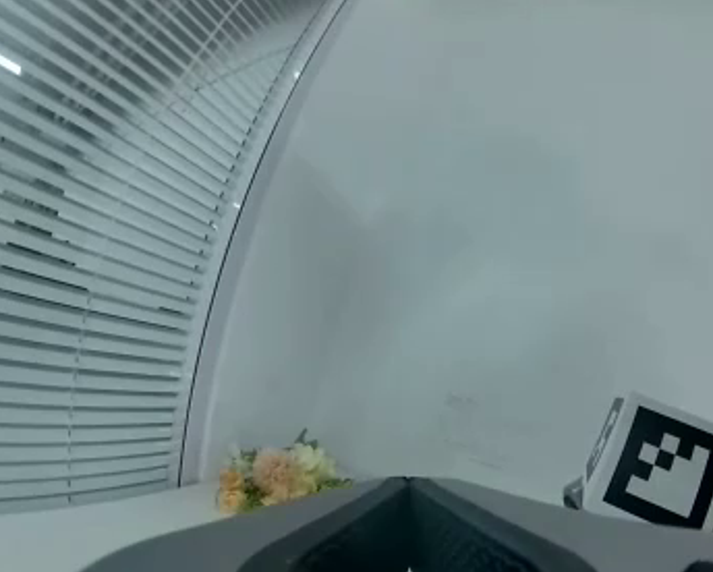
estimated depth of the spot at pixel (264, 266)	56 cm
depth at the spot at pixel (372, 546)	7 cm
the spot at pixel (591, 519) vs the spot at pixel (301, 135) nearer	The spot at pixel (591, 519)
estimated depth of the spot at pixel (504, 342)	55 cm
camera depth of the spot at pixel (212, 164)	46 cm
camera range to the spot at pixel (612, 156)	50 cm
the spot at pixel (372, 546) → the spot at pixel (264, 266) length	53 cm
